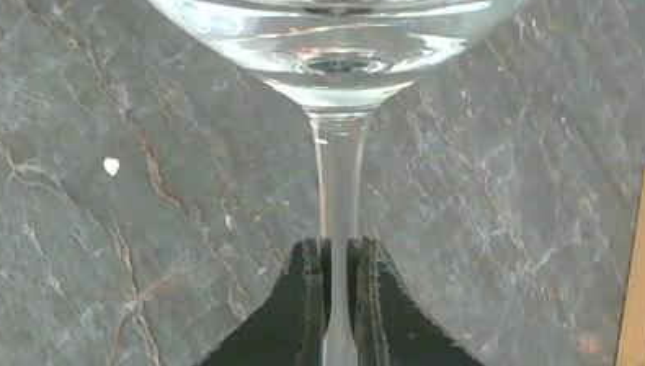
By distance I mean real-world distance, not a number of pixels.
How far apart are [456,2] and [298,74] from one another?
2.5 centimetres

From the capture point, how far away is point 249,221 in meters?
0.318

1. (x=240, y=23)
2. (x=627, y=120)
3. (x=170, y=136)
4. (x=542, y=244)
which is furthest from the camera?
(x=627, y=120)

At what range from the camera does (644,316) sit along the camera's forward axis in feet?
1.357

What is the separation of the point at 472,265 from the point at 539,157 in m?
0.082

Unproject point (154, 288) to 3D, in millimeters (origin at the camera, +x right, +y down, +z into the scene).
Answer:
(-69, 43, 295)

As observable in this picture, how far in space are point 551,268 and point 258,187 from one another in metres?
0.187

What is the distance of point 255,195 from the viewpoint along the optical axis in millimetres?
320

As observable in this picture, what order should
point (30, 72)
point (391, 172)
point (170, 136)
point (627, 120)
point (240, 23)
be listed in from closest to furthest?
point (240, 23) < point (30, 72) < point (170, 136) < point (391, 172) < point (627, 120)

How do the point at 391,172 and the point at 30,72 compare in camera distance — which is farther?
the point at 391,172

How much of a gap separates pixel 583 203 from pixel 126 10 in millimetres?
284

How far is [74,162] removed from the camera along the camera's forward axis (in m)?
0.285

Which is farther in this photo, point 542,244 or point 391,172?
point 542,244

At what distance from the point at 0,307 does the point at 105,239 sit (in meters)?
0.045

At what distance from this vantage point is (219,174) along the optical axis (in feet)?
1.028

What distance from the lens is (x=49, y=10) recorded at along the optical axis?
28.7 cm

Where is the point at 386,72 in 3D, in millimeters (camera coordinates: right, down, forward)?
(10, -17, 106)

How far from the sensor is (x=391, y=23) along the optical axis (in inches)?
3.95

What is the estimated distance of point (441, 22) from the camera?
0.101 metres

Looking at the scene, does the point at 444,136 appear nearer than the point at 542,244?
Yes

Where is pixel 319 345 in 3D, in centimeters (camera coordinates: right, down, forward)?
(0.0, 2.1, 9.2)

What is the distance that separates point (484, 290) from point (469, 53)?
0.131 meters

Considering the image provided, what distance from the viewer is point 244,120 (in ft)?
1.055
